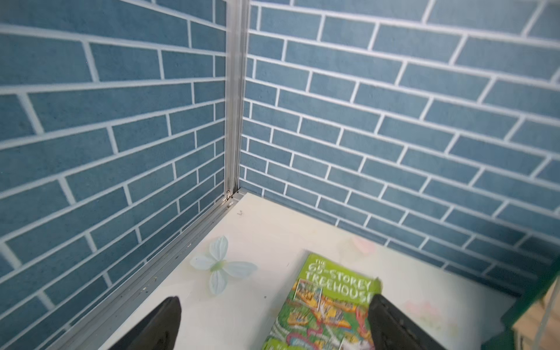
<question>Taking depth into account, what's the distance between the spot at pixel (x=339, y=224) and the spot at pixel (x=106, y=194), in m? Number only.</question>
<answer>0.472</answer>
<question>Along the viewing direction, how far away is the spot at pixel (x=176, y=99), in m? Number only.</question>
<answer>0.336</answer>
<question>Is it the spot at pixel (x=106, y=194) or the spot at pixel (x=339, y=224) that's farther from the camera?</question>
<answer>spot at pixel (x=339, y=224)</answer>
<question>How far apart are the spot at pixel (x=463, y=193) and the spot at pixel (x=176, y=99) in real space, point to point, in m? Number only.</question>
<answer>0.544</answer>
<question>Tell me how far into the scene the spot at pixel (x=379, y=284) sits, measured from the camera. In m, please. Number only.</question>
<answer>0.316</answer>
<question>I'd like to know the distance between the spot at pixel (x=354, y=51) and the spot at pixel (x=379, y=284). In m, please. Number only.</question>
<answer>0.368</answer>
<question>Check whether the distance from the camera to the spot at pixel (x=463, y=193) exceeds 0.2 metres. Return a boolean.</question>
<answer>True</answer>
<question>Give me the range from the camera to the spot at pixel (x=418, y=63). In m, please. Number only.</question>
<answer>0.316</answer>
